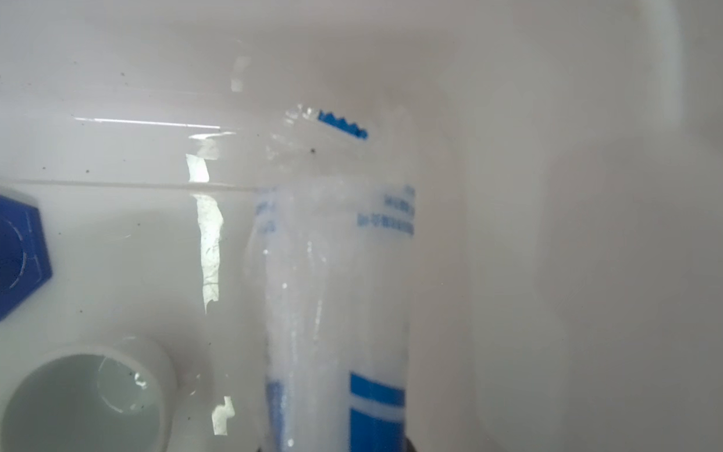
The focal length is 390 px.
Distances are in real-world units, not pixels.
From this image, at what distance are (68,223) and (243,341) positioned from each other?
0.242 ft

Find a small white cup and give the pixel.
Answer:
[82, 426]

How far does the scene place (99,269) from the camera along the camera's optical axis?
13.5 centimetres

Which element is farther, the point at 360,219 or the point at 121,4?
the point at 121,4

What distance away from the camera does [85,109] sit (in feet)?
0.430

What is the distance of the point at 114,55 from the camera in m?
0.132

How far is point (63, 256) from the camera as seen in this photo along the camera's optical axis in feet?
0.432

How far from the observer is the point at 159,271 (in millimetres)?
139

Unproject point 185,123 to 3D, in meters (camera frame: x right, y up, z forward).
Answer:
(-0.065, 0.035, 0.139)

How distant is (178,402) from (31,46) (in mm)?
129

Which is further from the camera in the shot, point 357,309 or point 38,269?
point 38,269

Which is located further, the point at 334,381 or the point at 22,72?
the point at 22,72

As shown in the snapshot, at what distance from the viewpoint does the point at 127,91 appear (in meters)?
0.134

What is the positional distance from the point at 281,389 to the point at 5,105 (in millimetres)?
137

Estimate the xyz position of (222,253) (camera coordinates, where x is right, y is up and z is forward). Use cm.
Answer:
(-5.3, -1.0, 14.5)

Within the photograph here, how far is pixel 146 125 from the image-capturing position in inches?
5.30

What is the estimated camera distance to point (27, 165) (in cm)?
12.7

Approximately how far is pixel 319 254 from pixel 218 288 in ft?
0.285
